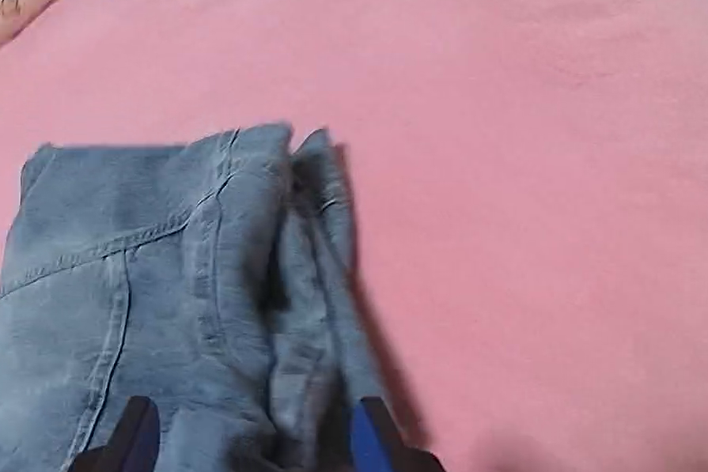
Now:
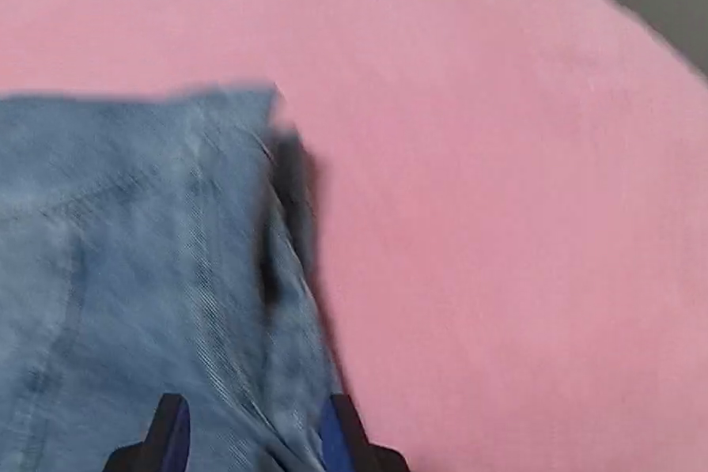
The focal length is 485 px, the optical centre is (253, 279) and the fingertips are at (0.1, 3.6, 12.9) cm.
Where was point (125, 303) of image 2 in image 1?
[166, 324]
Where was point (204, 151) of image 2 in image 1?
[223, 188]
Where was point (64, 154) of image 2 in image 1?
[110, 200]
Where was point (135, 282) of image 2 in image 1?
[174, 305]
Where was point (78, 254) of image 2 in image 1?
[127, 287]
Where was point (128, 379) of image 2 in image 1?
[167, 390]
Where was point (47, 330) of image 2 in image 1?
[103, 355]
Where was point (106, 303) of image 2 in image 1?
[151, 327]
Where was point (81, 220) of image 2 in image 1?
[128, 257]
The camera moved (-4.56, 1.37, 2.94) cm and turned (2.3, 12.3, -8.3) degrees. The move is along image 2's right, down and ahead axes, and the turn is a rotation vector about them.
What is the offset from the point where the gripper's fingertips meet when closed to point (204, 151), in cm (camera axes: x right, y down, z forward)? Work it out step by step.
Same point in image 1: (223, 188)
Lens distortion: small
With the camera's turn undone = (223, 188) rotated by (-2.3, -12.3, 8.3) degrees = (129, 194)
Disparity in x = 129 - 204 = -75 px
Pixels from centre = 129 - 253 = -124 px
Depth = (focal length · move right - pixels from centre · move ahead) / disparity = (485 · (-4.56) - (-124) · 2.94) / (-75) = (-2211.6 - (-364.56)) / (-75) = -1847.04 / (-75) = 24.6 cm
Right of the camera ≈ -2.6 cm
Down from the camera ≈ -6.7 cm
From the fingertips = (right, down, depth) - fingertips = (-2.6, -6.7, 24.6) - (0.1, 3.6, 12.9) = (-2.7, -10.3, 11.7) cm
Between the fingers? no
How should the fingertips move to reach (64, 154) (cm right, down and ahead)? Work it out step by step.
Same point in image 1: (110, 200)
Lens distortion: too large to triangulate
Estimated depth ≈ 28.1 cm
Right of the camera ≈ -11.9 cm
Down from the camera ≈ -7.9 cm
From the fingertips = (right, down, depth) - fingertips = (-11.9, -7.9, 28.1) - (0.1, 3.6, 12.9) = (-12.0, -11.5, 15.2) cm
Between the fingers? no
